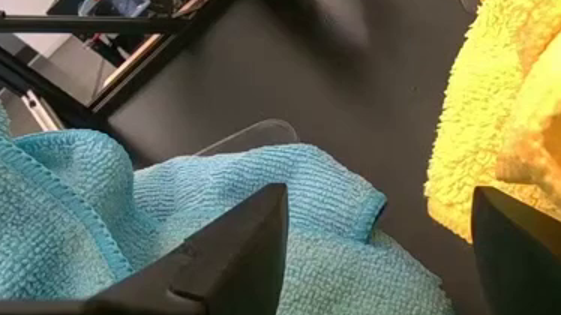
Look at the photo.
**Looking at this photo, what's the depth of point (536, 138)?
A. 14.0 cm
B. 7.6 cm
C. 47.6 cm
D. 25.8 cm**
B

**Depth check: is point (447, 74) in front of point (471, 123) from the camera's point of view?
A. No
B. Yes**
A

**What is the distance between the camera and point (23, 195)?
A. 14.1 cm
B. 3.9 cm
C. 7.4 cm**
A

